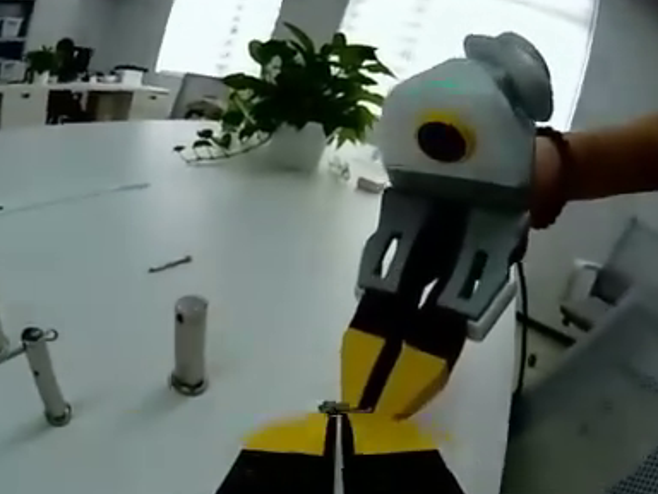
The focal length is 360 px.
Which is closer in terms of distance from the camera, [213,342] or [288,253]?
[213,342]

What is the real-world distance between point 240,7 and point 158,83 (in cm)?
136.8

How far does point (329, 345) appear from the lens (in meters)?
0.30

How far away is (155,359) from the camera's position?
22.7cm

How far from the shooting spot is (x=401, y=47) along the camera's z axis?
7.662 feet

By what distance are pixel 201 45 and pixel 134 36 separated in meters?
1.50

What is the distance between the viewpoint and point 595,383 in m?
0.22

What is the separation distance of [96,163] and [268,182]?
1.138 ft

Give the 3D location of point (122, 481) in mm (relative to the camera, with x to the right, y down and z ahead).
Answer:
(-108, 121, 138)

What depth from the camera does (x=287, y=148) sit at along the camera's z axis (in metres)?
0.83

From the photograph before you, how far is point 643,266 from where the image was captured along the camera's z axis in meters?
1.57

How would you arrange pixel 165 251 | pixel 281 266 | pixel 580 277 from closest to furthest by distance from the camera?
pixel 165 251, pixel 281 266, pixel 580 277

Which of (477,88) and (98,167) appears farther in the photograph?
(98,167)

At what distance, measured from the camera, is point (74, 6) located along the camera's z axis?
128.13 inches

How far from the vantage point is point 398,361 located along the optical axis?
0.15 m

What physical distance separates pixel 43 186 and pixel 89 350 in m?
0.38

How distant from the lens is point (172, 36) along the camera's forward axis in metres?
3.50

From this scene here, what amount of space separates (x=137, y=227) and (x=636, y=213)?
263.2 centimetres

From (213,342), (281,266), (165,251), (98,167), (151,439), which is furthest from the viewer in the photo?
(98,167)

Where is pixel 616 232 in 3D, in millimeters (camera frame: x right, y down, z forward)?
(1891, -110, 1857)

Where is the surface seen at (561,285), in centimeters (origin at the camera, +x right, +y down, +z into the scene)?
(158.6, 25.4, 212.0)

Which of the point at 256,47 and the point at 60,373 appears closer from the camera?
the point at 60,373

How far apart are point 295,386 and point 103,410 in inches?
5.26
